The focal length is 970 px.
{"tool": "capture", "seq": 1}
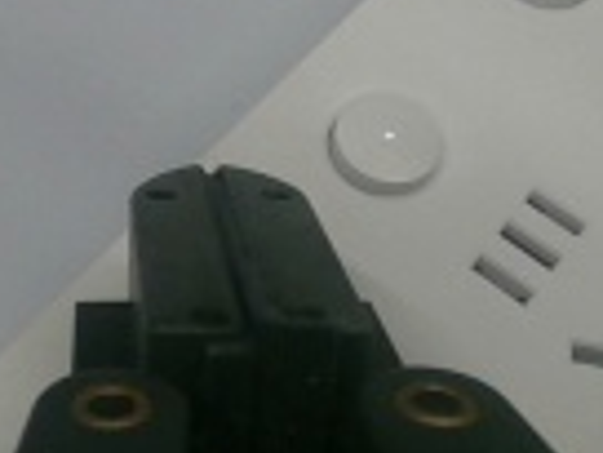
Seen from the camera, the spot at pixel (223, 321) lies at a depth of 8.0cm.
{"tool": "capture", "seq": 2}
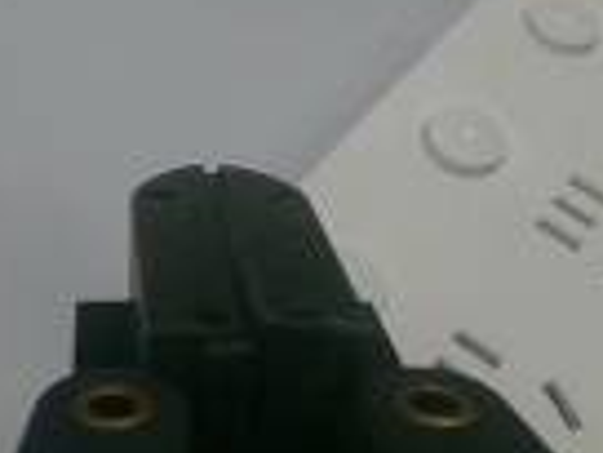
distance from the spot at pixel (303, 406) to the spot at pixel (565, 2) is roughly 15.5cm
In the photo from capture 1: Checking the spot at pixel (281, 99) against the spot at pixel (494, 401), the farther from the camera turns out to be the spot at pixel (281, 99).
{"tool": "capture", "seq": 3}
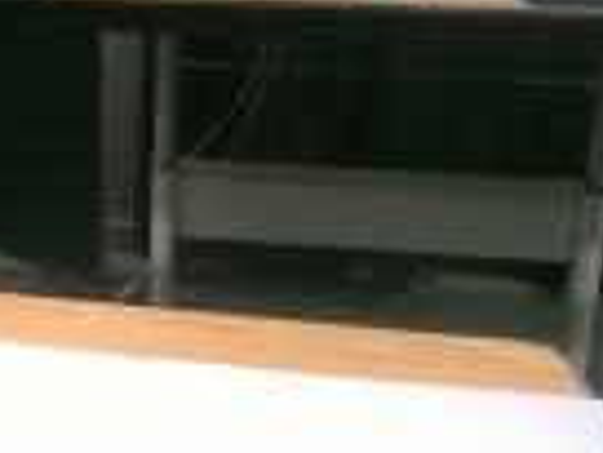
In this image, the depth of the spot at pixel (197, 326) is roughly 50.1cm.
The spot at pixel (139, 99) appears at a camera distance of 195.5cm.
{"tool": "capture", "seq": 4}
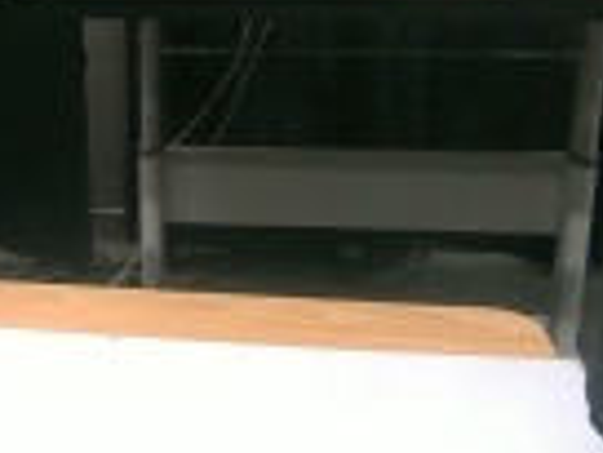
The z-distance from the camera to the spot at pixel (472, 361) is 43.8cm.
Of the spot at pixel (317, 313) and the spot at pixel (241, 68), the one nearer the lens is the spot at pixel (317, 313).
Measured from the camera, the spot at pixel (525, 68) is 212.5cm away.
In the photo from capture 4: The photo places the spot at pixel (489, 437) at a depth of 38.1cm.
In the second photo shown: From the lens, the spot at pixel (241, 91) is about 22.1cm away.
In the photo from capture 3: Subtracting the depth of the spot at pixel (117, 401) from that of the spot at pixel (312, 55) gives 167.7cm.
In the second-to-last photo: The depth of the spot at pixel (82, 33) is 189.1cm.
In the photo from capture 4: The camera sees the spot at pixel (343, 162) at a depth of 183.0cm.
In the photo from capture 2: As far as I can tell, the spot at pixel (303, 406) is 8.0cm from the camera.
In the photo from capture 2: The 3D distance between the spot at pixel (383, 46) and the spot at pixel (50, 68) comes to 8.2cm.
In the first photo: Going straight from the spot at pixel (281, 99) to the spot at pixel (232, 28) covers 4.7cm.
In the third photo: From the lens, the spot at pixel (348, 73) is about 209.1cm away.
